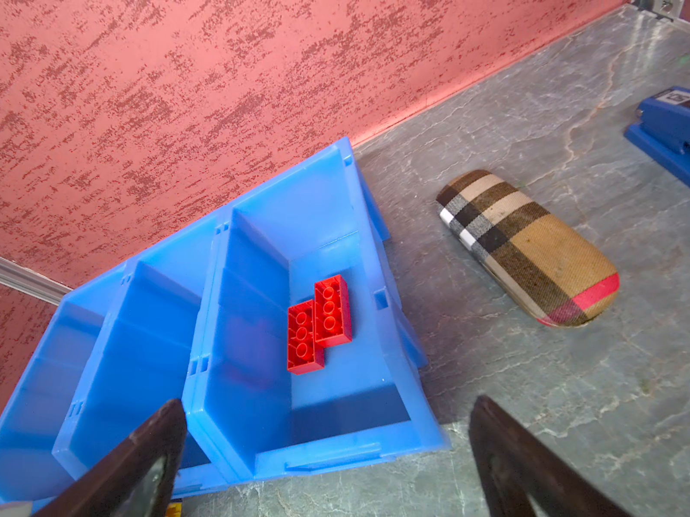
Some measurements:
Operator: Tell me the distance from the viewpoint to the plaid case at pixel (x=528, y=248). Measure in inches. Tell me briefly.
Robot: Depth: 9.3 inches.
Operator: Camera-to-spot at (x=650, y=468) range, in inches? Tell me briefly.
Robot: 7.2 inches, roughly.
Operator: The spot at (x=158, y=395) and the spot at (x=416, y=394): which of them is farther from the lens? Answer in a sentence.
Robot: That would be the spot at (x=158, y=395).
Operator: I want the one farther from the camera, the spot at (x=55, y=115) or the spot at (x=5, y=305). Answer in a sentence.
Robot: The spot at (x=5, y=305) is farther.
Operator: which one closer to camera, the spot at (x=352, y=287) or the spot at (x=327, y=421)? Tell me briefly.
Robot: The spot at (x=327, y=421), I think.
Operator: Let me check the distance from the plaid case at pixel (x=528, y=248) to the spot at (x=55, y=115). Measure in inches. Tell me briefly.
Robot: About 24.0 inches, straight-line.
